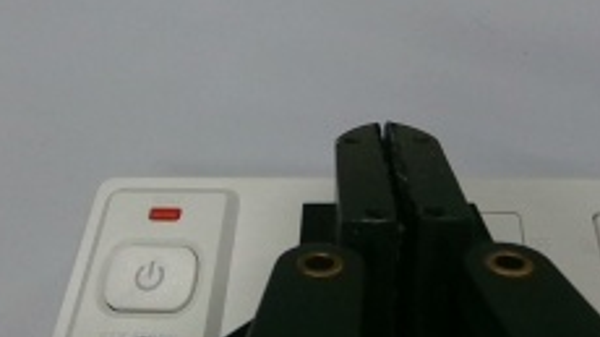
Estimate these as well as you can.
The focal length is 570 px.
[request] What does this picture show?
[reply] A black gripper is positioned over a white device with a button and a red indicator, set against a plain pale surface.
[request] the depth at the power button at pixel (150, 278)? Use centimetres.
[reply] 11.0 centimeters
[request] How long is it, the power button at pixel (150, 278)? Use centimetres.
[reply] 1.8 centimeters
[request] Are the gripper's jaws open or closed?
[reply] Nearly closed
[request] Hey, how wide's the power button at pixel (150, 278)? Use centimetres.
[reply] 1.3 centimeters
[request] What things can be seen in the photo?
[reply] A black two-fingered gripper, a white panel, a button with a power symbol, a small red indicator and a pale surface.
